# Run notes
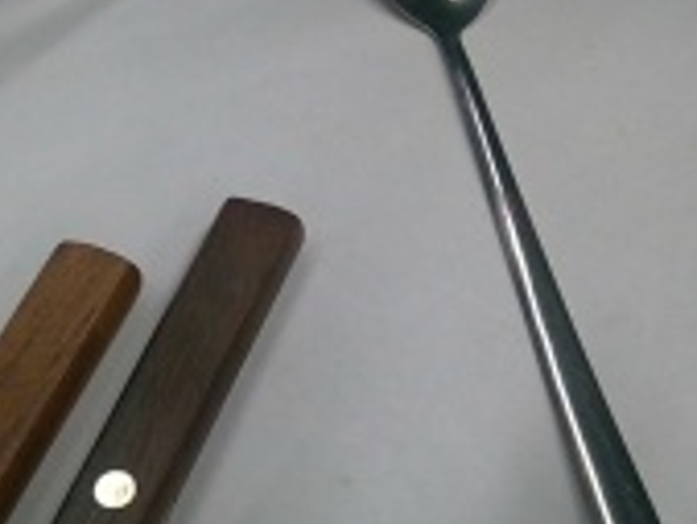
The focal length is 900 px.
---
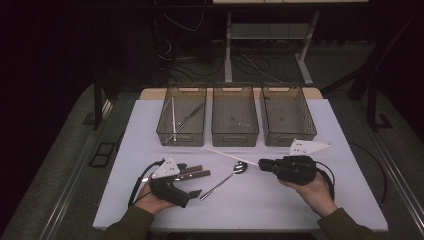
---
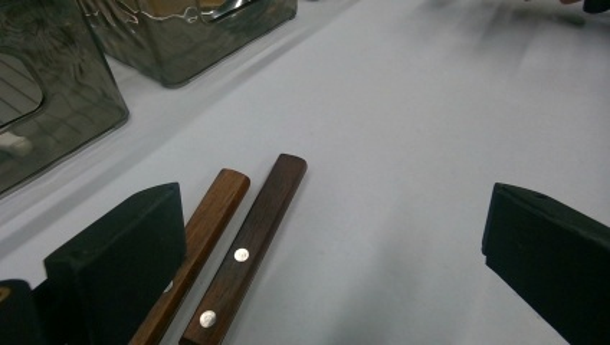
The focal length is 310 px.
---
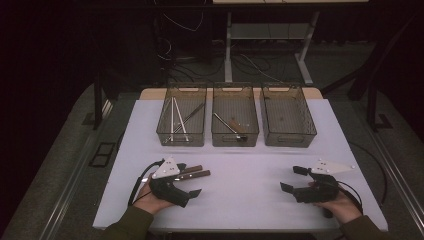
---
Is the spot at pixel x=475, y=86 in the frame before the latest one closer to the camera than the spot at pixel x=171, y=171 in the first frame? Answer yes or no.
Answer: no
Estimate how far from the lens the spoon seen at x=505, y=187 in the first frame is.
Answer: 18.9 centimeters
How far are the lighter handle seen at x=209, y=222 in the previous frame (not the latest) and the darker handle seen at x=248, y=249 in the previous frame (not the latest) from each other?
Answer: 2.2 centimeters
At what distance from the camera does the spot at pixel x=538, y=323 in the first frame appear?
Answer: 16.8 centimeters
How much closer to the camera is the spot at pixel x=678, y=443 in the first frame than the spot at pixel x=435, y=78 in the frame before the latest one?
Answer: 8.4 centimeters
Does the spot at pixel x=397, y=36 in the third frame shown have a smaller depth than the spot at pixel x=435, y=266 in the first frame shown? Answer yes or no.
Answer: no
